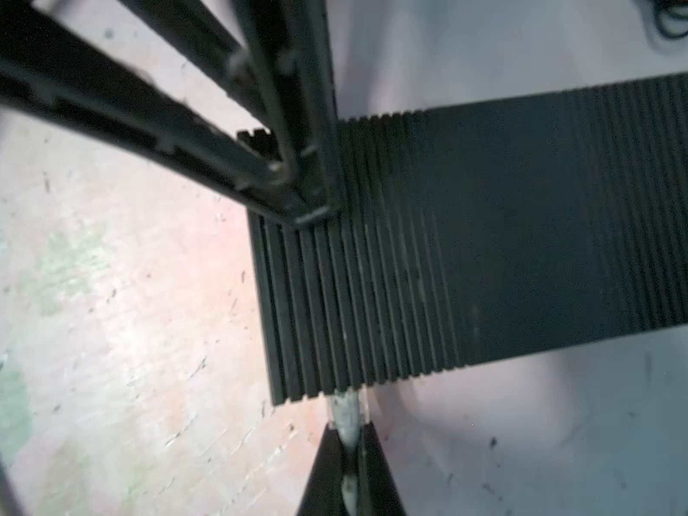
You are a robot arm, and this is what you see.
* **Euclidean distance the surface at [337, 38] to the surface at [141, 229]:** 9 centimeters
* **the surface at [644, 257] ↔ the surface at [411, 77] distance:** 9 centimeters
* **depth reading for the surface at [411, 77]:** 11 centimeters
